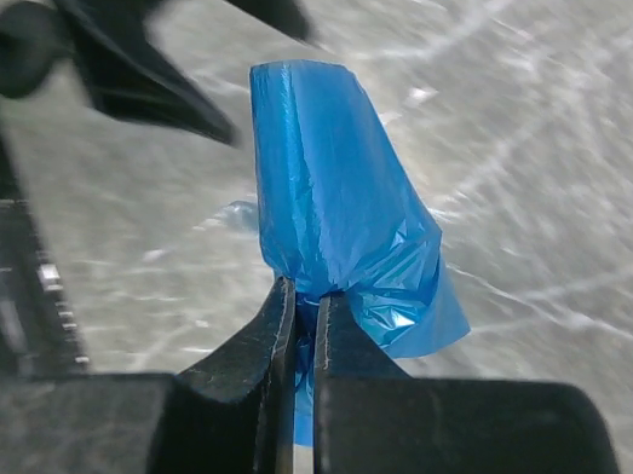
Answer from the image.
The z-distance from the camera to the point at [115, 114] is 26.8 cm.
The point at [570, 113] and the point at [99, 353] differ in depth, and the closer of them is the point at [570, 113].
The depth of the point at [608, 121] is 38.1 cm.
From where the picture was taken, the point at [216, 272] is about 46.2 cm away.
